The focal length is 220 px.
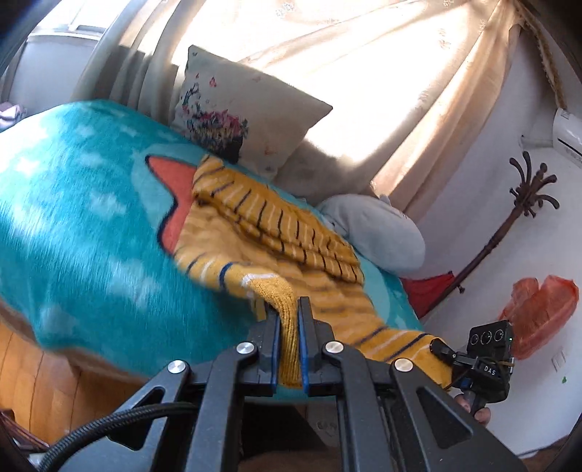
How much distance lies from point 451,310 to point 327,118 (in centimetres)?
99.7

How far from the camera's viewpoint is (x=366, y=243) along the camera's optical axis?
2.124 ft

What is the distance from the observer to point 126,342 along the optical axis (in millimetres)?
143

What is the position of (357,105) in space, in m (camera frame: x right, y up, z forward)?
(0.202, 0.416, 0.551)

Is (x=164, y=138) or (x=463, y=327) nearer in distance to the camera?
(x=164, y=138)

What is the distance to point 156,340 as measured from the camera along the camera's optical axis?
16.3cm

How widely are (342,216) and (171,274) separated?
0.556m

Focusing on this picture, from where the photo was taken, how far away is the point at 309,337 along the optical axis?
0.292 ft

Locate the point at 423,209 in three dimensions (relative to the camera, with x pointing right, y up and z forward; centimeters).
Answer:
(53.7, 14.2, 77.8)

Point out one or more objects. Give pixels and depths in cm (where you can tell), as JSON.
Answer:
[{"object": "floral cushion", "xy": [240, 109], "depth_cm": 42.9}, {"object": "orange bag", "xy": [539, 312]}, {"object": "coat stand", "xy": [509, 225]}, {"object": "yellow striped sweater", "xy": [297, 261], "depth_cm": 36.4}, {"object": "grey pillow", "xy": [378, 232], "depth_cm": 62.7}, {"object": "fluffy turquoise blanket", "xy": [72, 225]}]

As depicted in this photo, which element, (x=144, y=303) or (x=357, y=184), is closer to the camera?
(x=144, y=303)

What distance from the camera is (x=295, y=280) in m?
0.330

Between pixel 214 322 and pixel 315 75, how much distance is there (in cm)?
63.6

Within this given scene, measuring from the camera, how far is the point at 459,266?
85.7 centimetres

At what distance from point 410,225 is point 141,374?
747mm

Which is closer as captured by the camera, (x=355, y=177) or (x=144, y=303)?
(x=144, y=303)

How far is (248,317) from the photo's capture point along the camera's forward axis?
0.244 metres

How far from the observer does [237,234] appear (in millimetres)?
323
